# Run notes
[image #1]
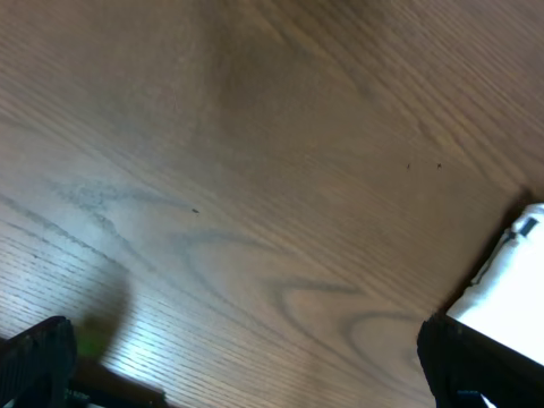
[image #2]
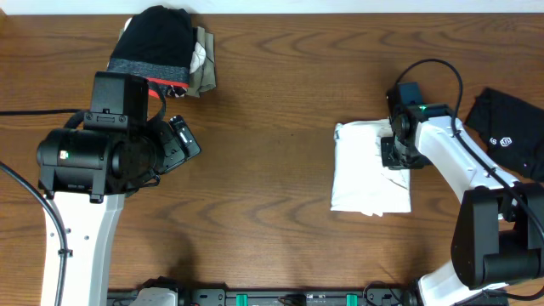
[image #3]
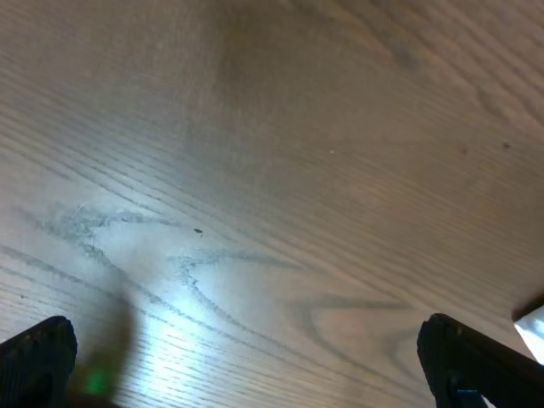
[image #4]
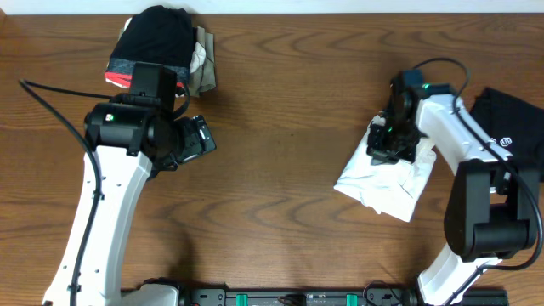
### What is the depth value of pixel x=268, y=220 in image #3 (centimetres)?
30.5 centimeters

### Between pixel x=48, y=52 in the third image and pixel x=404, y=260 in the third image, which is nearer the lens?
Pixel x=48, y=52 in the third image

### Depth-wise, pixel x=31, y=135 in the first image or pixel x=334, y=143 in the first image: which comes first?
Pixel x=31, y=135 in the first image

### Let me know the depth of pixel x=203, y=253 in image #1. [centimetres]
36.5 centimeters

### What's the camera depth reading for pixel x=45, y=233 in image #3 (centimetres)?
27.5 centimeters

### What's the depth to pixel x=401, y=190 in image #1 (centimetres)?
41.1 centimeters

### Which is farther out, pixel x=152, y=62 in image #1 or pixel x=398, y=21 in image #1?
Pixel x=398, y=21 in image #1

